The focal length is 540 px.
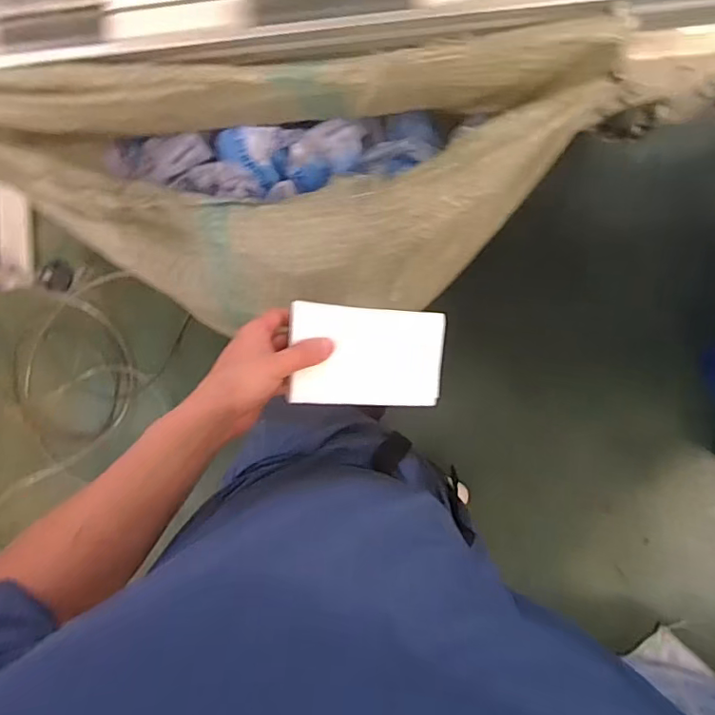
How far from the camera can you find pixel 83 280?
1588mm

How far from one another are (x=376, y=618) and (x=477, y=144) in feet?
1.680

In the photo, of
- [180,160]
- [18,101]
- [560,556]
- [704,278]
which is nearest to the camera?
[18,101]

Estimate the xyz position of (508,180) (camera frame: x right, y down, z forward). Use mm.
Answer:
(183, -215, 654)

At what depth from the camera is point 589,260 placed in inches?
58.40

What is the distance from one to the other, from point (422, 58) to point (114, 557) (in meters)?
0.542

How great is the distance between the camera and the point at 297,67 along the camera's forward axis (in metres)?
0.562

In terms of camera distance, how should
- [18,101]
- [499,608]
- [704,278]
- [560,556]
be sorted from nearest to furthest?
1. [499,608]
2. [18,101]
3. [704,278]
4. [560,556]

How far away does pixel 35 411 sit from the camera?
162.0cm

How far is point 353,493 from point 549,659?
0.186 meters

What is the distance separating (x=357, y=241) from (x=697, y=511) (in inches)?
45.87

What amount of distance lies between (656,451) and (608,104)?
3.296ft

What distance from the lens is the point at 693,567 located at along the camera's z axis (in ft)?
4.301

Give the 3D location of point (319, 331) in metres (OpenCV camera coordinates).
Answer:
(-0.034, -0.024, 0.487)

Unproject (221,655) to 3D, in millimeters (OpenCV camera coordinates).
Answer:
(-67, 146, 264)

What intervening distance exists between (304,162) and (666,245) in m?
1.028

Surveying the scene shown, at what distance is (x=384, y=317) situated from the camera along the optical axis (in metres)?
0.498

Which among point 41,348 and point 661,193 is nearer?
point 661,193

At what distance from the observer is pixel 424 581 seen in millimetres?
402

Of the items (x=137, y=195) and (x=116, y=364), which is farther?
(x=116, y=364)

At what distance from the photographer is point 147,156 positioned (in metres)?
0.833

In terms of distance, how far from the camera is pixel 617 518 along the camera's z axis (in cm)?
142.6
